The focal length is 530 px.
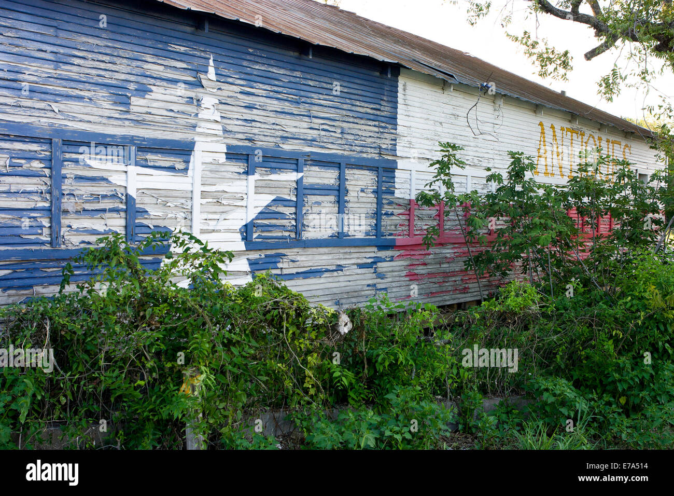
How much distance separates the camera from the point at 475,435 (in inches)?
222

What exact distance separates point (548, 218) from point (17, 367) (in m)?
7.53

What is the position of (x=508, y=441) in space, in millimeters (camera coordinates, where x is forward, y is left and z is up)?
(5504, -1786, -2013)

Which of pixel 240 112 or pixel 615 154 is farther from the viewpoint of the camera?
pixel 615 154

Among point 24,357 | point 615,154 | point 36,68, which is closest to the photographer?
point 24,357

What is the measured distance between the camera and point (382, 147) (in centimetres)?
941

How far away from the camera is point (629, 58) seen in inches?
510

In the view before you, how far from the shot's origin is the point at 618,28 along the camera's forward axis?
1218 cm

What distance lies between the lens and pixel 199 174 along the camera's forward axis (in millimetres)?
7133

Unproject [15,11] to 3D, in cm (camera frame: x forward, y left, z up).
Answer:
(574, 349, 257)

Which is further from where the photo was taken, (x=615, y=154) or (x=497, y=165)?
(x=615, y=154)

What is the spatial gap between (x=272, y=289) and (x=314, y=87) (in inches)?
177

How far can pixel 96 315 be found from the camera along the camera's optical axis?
4.23 metres

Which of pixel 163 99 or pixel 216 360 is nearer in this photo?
pixel 216 360

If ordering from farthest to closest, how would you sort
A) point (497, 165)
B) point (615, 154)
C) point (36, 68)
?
point (615, 154)
point (497, 165)
point (36, 68)

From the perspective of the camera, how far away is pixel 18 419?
13.3ft

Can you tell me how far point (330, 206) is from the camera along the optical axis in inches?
341

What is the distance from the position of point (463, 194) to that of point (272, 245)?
3.59m

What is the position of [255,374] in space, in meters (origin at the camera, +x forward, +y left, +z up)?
(4.69, 0.72, -1.12)

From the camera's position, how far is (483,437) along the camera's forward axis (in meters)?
5.46

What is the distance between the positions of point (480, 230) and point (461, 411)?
6.52 m

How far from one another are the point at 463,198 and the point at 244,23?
14.6 feet
